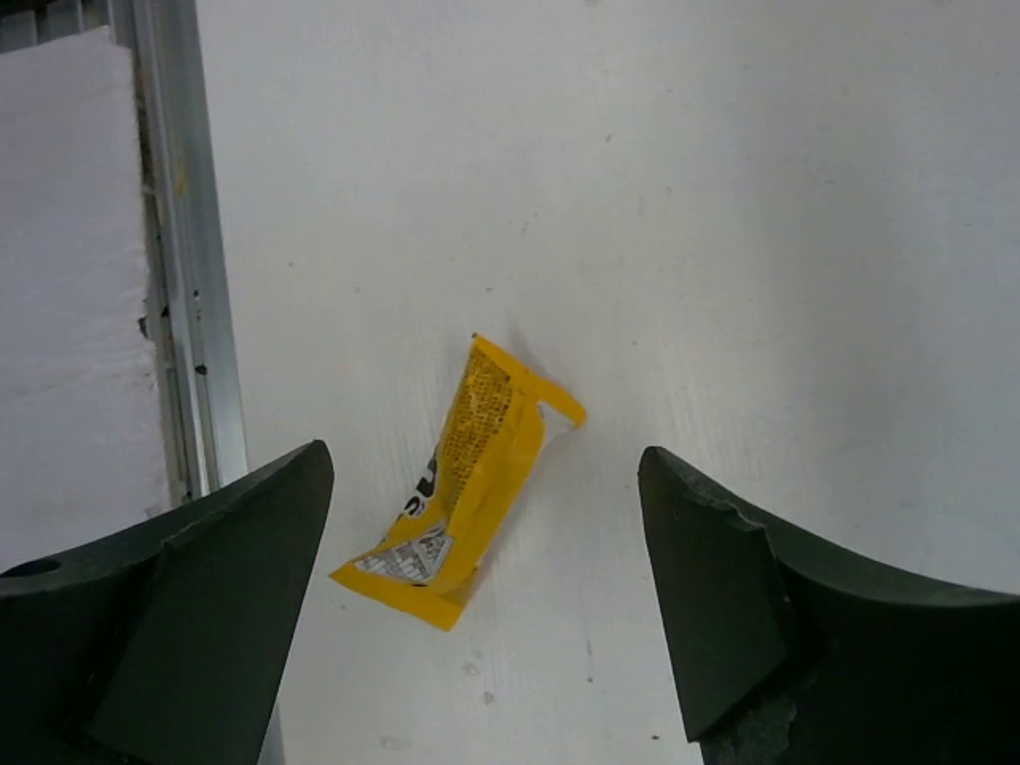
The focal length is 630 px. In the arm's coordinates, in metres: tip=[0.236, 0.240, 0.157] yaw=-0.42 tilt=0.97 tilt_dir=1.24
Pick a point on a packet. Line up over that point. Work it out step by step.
Packet: pixel (507, 413)
Going straight down, the gripper lands at: (529, 453)
Offset right in the image ≈ -0.008 m
Offset up in the image ≈ 0.016 m
Image right, in the arm's axes = (cos(yaw), sin(yaw)) = (cos(-0.42), sin(-0.42)) = (0.913, -0.408)
Image up, in the arm's axes = (-sin(yaw), cos(yaw)) = (0.408, 0.913)
Move = offset right × image right + offset up × image up = -0.008 × (0.913, -0.408) + 0.016 × (0.408, 0.913) = (-0.001, 0.018) m
Target = tip + move = (0.236, 0.240) + (-0.001, 0.018) = (0.235, 0.258) m
Length of the move = √((-0.001)² + 0.018²) = 0.018 m
Lined up before moving (within 0.02 m)? 0.018 < 0.02, so yes
